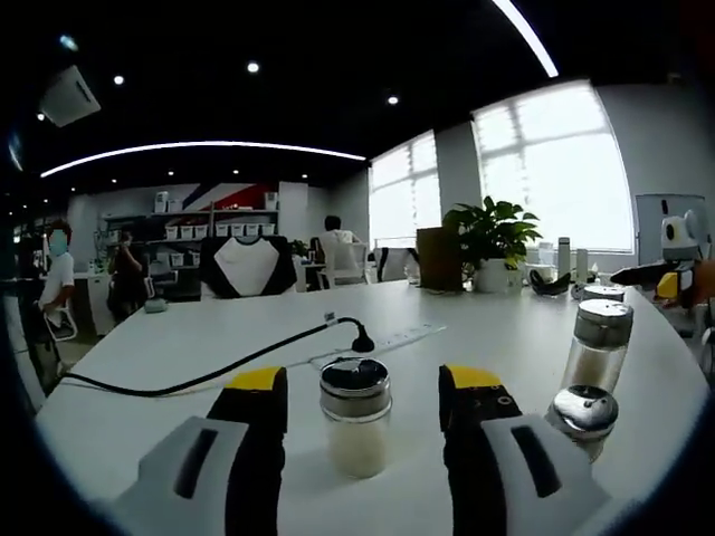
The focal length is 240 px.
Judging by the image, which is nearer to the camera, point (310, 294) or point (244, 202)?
point (310, 294)

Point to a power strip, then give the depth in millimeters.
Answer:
(385, 335), 434 millimeters

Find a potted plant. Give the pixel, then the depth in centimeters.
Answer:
(492, 240), 77.0 centimeters

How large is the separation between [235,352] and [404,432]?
0.985 feet

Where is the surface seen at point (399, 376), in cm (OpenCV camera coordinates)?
(4.5, 14.4, 27.7)

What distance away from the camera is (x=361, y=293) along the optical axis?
91.0cm

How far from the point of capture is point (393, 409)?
0.687ft

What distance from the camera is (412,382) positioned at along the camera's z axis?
0.857 ft

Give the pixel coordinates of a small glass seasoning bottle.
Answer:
(355, 422)

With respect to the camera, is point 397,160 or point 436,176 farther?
point 397,160

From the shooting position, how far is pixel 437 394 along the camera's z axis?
228 mm

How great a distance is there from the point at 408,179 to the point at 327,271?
201.3 centimetres

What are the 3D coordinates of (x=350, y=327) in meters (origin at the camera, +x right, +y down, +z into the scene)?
(-0.030, 0.131, 0.481)

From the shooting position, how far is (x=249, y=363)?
0.300 m

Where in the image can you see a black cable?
(221, 371)

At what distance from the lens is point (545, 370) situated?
0.226 m

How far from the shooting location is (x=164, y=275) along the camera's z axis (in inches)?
119.11

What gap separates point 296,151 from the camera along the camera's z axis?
4.090 m

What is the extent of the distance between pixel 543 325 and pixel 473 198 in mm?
2449

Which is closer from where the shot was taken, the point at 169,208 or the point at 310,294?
the point at 310,294

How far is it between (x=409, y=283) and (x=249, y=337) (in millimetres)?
802

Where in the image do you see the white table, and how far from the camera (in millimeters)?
[223,335], 402 millimeters
